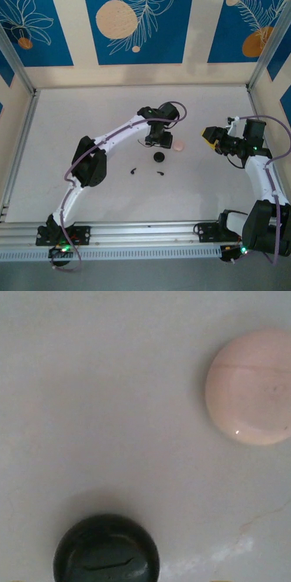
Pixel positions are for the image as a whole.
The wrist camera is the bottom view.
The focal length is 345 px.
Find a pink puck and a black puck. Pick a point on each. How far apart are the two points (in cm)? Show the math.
Pink puck: at (262, 386), depth ≈ 14.1 cm
Black puck: at (106, 565), depth ≈ 15.0 cm
Gap in the image plane ≈ 10.0 cm
Depth gap = 15.0 - 14.1 = 0.9 cm
Total distance = sqrt(gap in the image plane^2 + depth gap^2) = sqrt(10.0^2 + 0.9^2) = 10.0 cm
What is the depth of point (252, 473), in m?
0.17
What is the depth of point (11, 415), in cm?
15.3
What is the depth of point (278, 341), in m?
0.14
